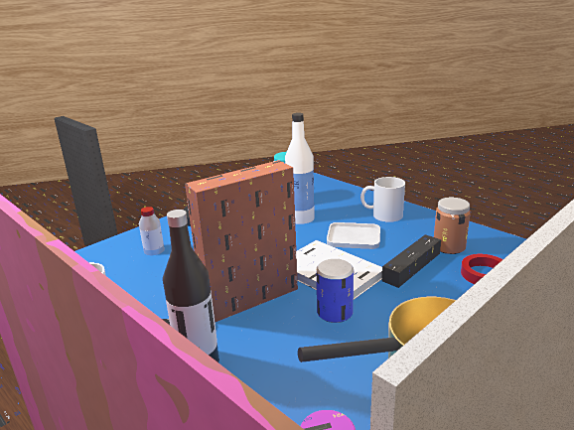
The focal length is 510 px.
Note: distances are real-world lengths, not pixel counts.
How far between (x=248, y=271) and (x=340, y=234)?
0.385 m

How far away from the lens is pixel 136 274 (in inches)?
47.72

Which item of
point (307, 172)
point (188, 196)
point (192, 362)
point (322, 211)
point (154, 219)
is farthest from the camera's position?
point (322, 211)

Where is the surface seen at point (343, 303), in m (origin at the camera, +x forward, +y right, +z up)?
(0.993, 0.110, -0.173)

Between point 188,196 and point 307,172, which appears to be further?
point 307,172

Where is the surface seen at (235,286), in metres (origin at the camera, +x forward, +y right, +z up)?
(1.029, -0.103, -0.145)

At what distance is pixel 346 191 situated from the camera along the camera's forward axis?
1.614 meters

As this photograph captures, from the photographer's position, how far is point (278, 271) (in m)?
1.077

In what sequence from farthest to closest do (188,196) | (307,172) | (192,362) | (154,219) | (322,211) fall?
(322,211), (307,172), (154,219), (188,196), (192,362)

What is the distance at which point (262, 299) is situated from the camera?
3.545 feet

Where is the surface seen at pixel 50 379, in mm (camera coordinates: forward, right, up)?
(989, -459, -319)

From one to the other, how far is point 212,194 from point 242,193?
0.209 feet

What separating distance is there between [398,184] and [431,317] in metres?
0.567

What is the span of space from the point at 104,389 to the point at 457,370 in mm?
504

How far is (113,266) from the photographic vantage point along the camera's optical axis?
4.100 feet

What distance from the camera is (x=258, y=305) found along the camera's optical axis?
1080 mm

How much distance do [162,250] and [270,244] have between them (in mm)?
390

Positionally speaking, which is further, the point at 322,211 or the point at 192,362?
the point at 322,211

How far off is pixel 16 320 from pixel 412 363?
933 mm

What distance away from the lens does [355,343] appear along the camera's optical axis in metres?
0.796

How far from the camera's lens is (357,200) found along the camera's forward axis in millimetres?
1549

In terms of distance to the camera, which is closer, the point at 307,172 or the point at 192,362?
the point at 192,362

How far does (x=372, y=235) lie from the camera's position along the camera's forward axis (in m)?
1.332
